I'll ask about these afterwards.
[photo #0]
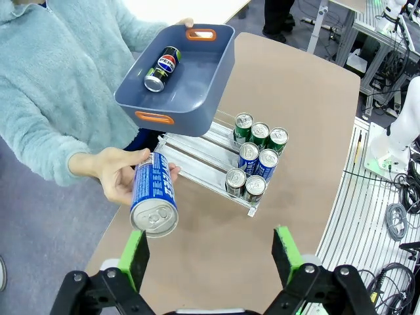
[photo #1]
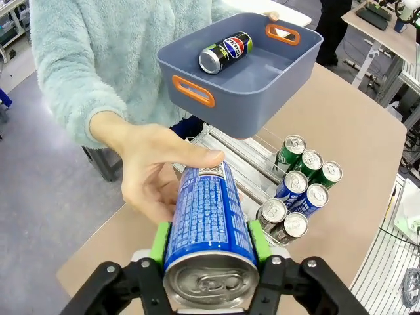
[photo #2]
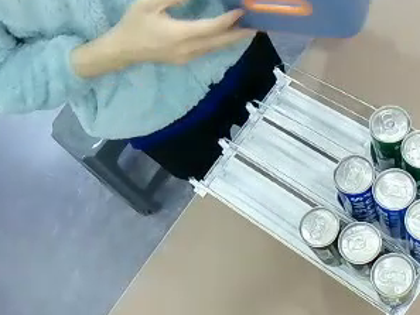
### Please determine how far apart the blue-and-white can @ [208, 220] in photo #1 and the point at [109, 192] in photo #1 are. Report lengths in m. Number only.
1.587

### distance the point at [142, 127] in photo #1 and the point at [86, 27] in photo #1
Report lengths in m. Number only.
0.300

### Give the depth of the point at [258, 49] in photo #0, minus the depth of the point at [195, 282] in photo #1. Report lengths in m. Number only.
0.834

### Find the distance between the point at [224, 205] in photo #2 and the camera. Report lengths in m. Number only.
0.797

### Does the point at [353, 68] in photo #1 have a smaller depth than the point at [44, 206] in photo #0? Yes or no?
No

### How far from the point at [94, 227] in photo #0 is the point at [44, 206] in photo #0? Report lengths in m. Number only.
0.578

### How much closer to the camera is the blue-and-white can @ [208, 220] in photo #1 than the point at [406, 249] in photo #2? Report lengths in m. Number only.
0.535

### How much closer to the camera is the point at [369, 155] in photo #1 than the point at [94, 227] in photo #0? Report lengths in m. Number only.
0.894

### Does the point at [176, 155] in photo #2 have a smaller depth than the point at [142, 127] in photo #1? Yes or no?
No

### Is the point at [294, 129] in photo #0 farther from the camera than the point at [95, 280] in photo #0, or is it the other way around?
point at [294, 129] in photo #0

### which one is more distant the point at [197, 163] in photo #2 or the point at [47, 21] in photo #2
point at [197, 163] in photo #2

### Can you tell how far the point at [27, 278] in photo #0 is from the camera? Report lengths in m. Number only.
1.373

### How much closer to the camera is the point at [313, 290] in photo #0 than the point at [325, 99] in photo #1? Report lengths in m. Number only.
0.683

